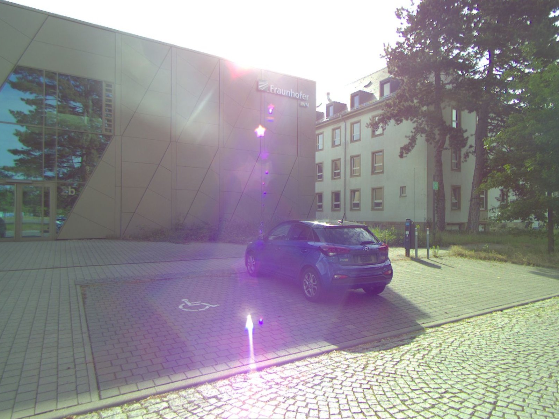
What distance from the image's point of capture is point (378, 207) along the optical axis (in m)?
33.7

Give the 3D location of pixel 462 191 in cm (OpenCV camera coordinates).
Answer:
(1693, -158, 3278)

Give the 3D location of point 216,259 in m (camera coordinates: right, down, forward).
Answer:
(-1.97, 1.51, 10.65)

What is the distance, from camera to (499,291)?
25.3 feet

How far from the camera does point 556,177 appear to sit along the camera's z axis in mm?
13037

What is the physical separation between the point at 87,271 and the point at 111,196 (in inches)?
358

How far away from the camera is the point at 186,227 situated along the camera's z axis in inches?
658

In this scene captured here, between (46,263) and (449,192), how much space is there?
3122 centimetres

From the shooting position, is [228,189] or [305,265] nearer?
[305,265]

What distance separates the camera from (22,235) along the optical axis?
14471mm

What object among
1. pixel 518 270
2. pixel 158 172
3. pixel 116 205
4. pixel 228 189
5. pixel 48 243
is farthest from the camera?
pixel 228 189

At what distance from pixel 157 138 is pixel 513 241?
18.0 meters

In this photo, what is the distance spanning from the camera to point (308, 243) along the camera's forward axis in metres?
6.60

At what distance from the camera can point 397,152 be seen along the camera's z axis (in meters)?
32.0

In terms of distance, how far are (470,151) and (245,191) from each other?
20.3m

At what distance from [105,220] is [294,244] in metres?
12.8

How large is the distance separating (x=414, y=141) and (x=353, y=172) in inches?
293

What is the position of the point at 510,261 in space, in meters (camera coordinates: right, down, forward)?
(7.90, 1.72, 12.19)

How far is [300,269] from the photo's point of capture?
6.81m

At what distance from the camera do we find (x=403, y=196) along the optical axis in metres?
31.5

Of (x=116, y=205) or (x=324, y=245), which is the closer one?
(x=324, y=245)

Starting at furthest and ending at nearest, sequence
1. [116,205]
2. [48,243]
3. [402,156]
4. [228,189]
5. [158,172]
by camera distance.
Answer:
[402,156], [228,189], [158,172], [116,205], [48,243]

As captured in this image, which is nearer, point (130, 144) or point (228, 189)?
point (130, 144)
